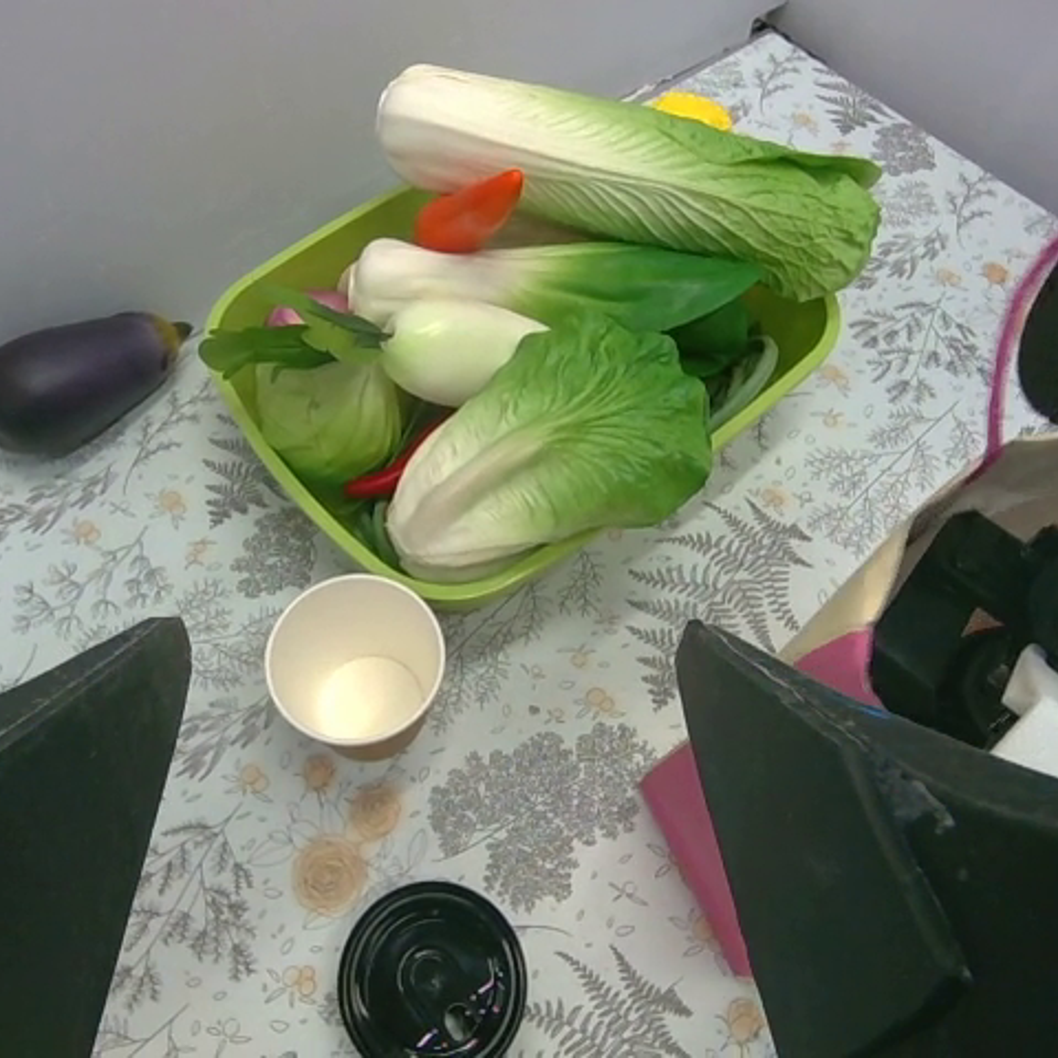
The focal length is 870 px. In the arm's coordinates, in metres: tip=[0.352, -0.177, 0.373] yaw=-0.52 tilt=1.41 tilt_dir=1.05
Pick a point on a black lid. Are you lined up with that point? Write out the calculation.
Black lid: pixel (430, 959)
Going straight down, the gripper lands at: (445, 900)
Gap right in the image ≈ -0.008 m
Gap up in the image ≈ -0.026 m
Image right, in the arm's axes = (cos(yaw), sin(yaw)) = (cos(-0.52), sin(-0.52)) = (0.868, -0.497)
Image up, in the arm's axes = (-sin(yaw), cos(yaw)) = (0.497, 0.868)
Move = gap right × image right + gap up × image up = -0.008 × (0.868, -0.497) + (-0.026) × (0.497, 0.868) = (-0.020, -0.019) m
Goal = tip + move = (0.352, -0.177) + (-0.020, -0.019) = (0.332, -0.196) m
Distance to move = √((-0.020)² + (-0.019)²) = 0.028 m
Lined up (within 0.02 m)? 0.028 ≥ 0.02, so no
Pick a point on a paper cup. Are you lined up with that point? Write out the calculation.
Paper cup: pixel (353, 660)
Going straight down, the gripper lands at: (445, 900)
Gap right in the image ≈ -0.055 m
Gap up in the image ≈ 0.134 m
Image right, in the arm's axes = (cos(yaw), sin(yaw)) = (cos(-0.52), sin(-0.52)) = (0.868, -0.497)
Image up, in the arm's axes = (-sin(yaw), cos(yaw)) = (0.497, 0.868)
Move = gap right × image right + gap up × image up = -0.055 × (0.868, -0.497) + 0.134 × (0.497, 0.868) = (0.019, 0.144) m
Goal = tip + move = (0.352, -0.177) + (0.019, 0.144) = (0.371, -0.033) m
Distance to move = √(0.019² + 0.144²) = 0.145 m
Lined up (within 0.02 m)? 0.145 ≥ 0.02, so no
